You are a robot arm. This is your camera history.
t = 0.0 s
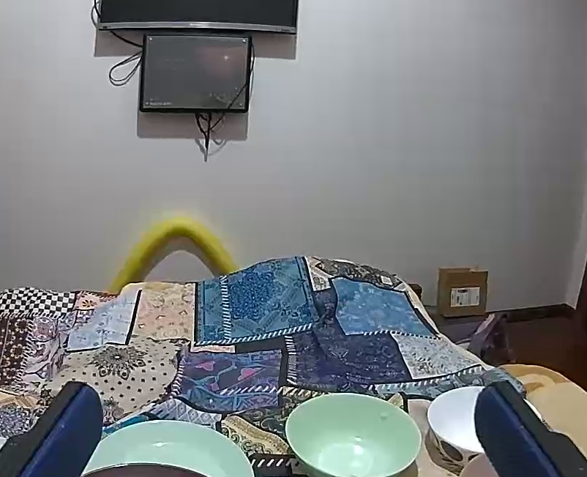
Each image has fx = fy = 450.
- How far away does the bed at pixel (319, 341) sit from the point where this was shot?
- 30.7 inches
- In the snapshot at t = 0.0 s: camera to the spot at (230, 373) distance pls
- 25.6 inches
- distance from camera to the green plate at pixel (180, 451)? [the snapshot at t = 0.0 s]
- 18.3 inches
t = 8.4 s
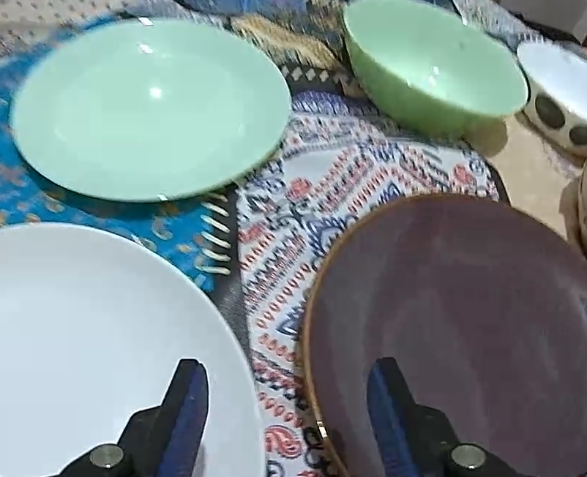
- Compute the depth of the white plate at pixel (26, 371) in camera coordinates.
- 6.6 inches
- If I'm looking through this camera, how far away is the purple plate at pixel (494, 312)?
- 8.4 inches
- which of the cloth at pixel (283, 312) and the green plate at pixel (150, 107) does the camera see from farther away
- The green plate
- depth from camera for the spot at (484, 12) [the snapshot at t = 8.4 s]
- 21.1 inches
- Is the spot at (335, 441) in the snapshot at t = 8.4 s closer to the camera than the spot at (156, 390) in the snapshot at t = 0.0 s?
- Yes
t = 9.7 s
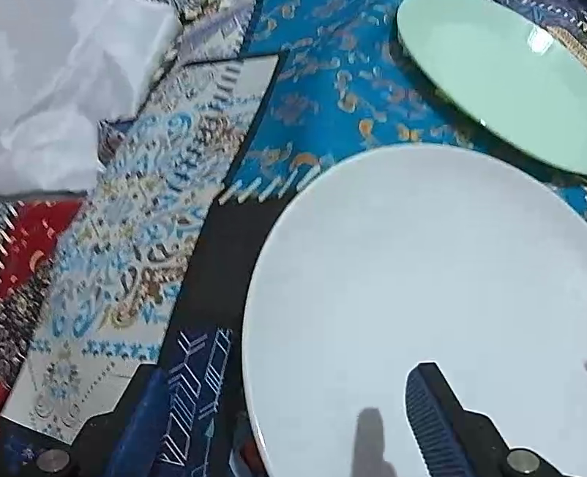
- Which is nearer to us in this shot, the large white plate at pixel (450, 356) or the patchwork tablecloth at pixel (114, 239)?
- The large white plate
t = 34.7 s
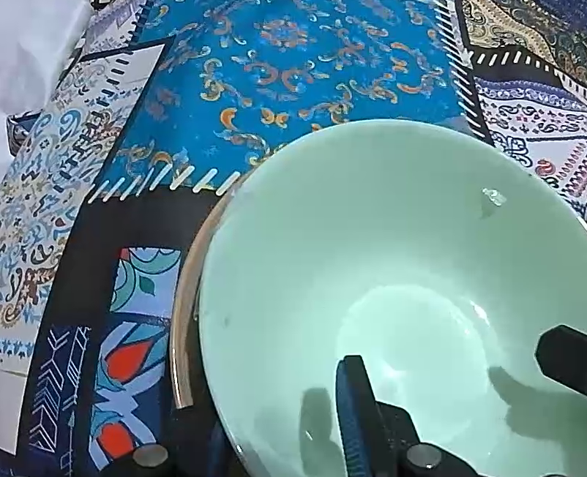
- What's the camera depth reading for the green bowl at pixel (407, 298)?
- 6.3 inches
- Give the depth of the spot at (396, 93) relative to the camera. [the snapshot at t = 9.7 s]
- 9.4 inches
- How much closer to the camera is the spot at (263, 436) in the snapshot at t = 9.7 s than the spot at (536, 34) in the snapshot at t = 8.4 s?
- 16.8 inches
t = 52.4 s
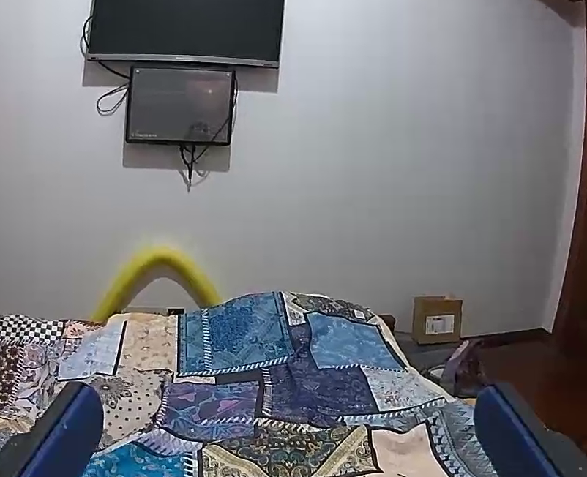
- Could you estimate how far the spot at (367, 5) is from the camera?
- 69.0 inches
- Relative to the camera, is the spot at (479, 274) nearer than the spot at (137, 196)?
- No
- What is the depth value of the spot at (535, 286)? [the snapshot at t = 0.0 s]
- 87.6 inches
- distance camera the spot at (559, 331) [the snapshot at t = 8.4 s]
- 8.3 inches
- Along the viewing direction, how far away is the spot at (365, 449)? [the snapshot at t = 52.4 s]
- 22.6 inches
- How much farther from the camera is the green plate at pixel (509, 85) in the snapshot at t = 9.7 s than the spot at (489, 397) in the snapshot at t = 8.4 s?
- 3.4 inches
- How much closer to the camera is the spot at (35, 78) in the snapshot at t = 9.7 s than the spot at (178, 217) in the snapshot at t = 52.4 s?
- 53.0 inches
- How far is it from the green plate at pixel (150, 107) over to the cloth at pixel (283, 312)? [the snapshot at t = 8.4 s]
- 6.6 inches
